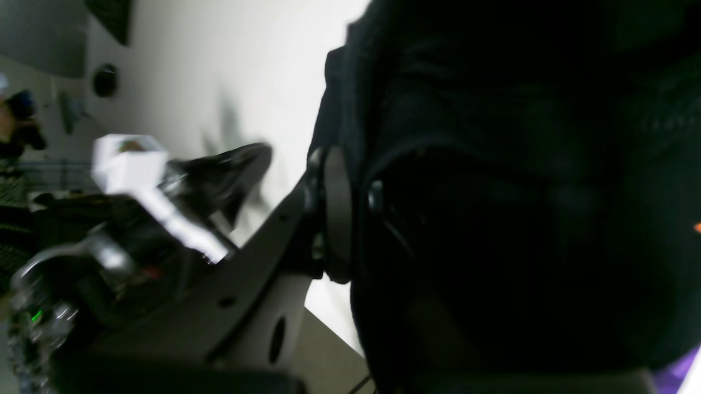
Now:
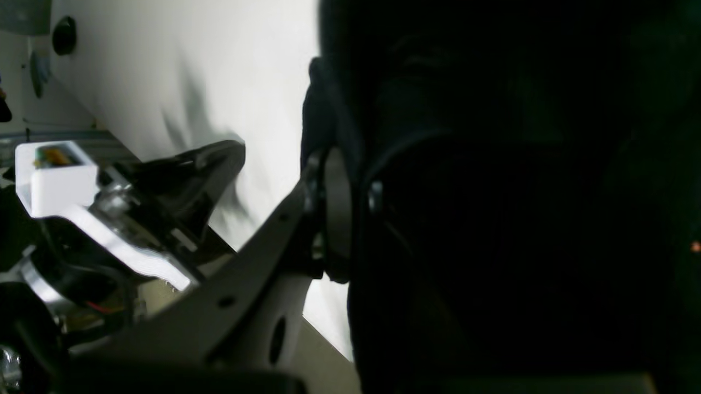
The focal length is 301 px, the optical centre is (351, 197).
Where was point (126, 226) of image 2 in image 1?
[180, 207]
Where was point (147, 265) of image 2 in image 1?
[191, 240]
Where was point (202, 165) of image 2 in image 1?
[237, 162]
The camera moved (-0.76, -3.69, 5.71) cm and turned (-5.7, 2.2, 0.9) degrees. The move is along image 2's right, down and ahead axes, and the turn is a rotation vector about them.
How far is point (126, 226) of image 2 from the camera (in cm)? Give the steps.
Same point in image 1: (180, 207)
Lens distortion: small
Without the rotation = (180, 207) rotated by (5.7, -2.2, -0.9) degrees = (164, 180)
Parallax in y = 180 - 226 = -46 px
Pixels from centre = 180 - 197 = -17 px
Depth = (focal length · move down - pixels from centre · move ahead) / parallax = (301 · (-3.69) - (-17) · 5.71) / (-46) = (-1110.69 - (-97.07)) / (-46) = -1013.62 / (-46) = 22.0 cm
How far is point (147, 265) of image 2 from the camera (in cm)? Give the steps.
Same point in image 1: (191, 240)
Lens distortion: small
Without the rotation = (191, 240) rotated by (5.7, -2.2, -0.9) degrees = (178, 213)
Parallax in y = 213 - 265 = -52 px
Pixels from centre = 213 - 197 = 16 px
Depth = (focal length · move down - pixels from centre · move ahead) / parallax = (301 · (-3.69) - 16 · 5.71) / (-52) = (-1110.69 - 91.36) / (-52) = -1202.05 / (-52) = 23.1 cm
